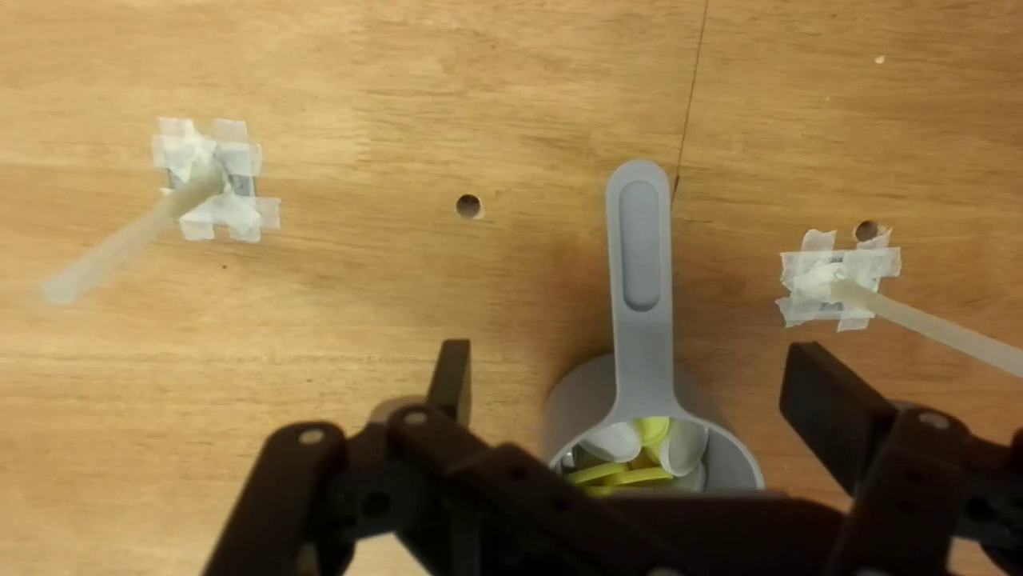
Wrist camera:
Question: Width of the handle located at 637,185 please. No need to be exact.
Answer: approx. 0.02 m

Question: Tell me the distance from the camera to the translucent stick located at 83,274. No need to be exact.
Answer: approx. 0.15 m

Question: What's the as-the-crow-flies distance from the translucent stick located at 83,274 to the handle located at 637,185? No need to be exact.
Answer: approx. 0.15 m

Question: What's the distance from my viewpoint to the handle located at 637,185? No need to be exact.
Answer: approx. 0.17 m

